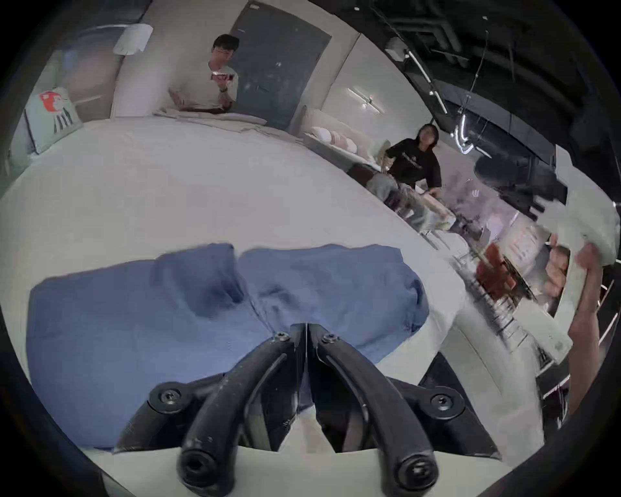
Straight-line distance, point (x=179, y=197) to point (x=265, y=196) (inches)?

Estimated: 6.0 inches.

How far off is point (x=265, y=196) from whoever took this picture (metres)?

Its depth is about 0.325 metres.

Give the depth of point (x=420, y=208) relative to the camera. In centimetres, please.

Looks like 152.4 centimetres.

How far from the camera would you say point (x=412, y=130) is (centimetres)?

Close to 383.1 centimetres.

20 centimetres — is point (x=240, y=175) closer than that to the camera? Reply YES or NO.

NO

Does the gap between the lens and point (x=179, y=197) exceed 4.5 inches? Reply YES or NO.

YES

